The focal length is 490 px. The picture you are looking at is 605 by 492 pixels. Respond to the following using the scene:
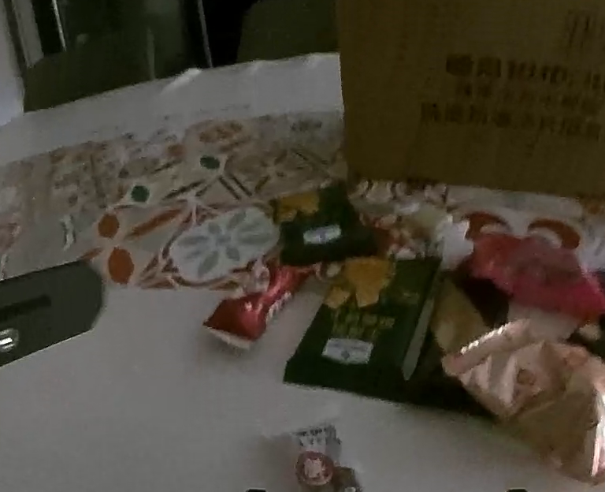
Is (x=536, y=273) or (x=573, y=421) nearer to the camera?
(x=573, y=421)

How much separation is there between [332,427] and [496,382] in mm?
63

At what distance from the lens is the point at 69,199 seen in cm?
43.8

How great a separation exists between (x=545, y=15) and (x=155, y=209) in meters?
0.301

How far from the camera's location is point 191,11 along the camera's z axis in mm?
1615

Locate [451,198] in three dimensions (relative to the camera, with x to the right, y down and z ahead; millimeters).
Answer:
(98, -34, 315)

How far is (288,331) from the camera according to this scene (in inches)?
9.08

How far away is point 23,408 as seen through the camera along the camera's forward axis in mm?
220

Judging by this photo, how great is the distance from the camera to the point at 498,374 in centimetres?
15.4

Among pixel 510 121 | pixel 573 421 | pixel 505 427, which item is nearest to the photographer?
pixel 573 421

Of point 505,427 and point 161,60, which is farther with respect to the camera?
point 161,60

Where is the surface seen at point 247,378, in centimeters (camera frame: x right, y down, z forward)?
(-2.5, 5.8, 21.0)

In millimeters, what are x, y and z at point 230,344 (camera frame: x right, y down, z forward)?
(-35, 46, 230)

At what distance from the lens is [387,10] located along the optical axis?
10.75 inches

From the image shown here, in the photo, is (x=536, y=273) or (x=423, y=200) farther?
(x=423, y=200)

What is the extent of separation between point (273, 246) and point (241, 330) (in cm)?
8.7

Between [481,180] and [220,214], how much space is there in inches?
7.17

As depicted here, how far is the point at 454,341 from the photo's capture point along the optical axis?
0.196 metres

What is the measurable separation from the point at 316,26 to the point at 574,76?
1.953ft

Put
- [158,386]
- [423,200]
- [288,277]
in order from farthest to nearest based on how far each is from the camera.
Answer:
1. [423,200]
2. [288,277]
3. [158,386]

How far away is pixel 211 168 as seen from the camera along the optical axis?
1.370ft

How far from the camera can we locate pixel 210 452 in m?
0.180

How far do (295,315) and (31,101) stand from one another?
1.034 metres
